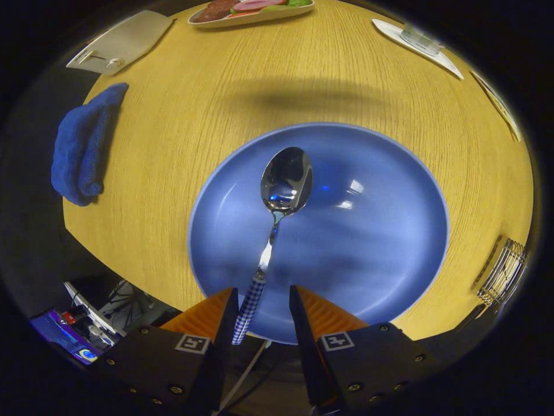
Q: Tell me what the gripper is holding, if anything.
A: The gripper isn't holding anything; its jaws are apart.
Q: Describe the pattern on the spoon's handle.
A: Blue and white checks
Q: Who is nearer to the camera, the spoon seen at <279, 202> or point <167, 249>?
A: spoon seen at <279, 202>
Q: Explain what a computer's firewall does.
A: A firewall monitors network traffic and blocks connections that its rules don't allow.
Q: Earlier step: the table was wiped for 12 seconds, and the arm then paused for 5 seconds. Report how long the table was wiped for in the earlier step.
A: The table was wiped for 12 seconds.
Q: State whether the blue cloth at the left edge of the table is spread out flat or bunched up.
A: The blue cloth is bunched up.
